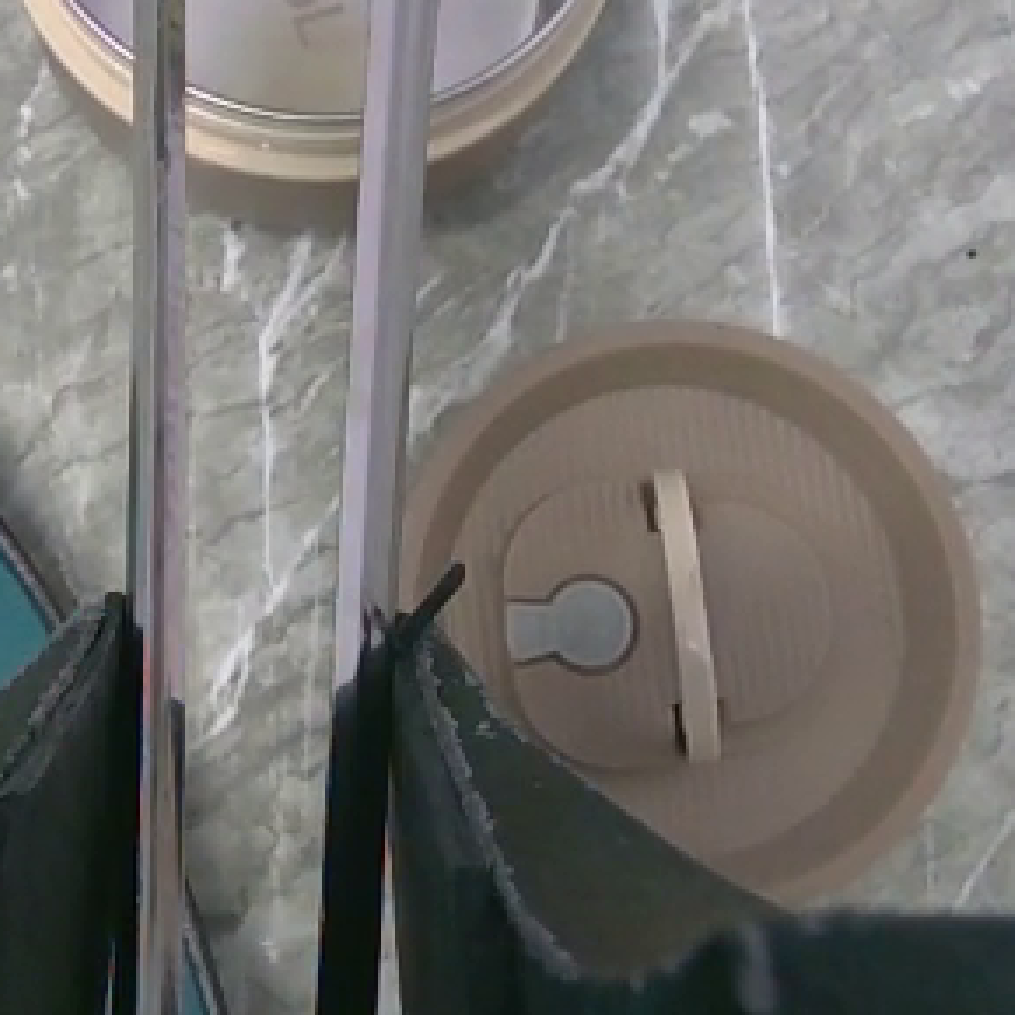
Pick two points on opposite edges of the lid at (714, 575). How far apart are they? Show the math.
Real span ≈ 11.2 cm
Edge pixels: (503, 382), (939, 781)
Span in pixels = √((939 - 503)² + (781 - 382)²) = 591 px
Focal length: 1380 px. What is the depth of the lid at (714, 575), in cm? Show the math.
Distance = focal length × real span / span in pixels = 1380 × 11.2 / 591 = 26.2 cm
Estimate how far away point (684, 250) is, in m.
0.290
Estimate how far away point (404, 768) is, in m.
0.127
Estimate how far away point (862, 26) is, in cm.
30.0
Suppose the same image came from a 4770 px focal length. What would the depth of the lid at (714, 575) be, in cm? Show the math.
Distance = focal length × real span / span in pixels = 4770 × 11.2 / 591 = 90.4 cm
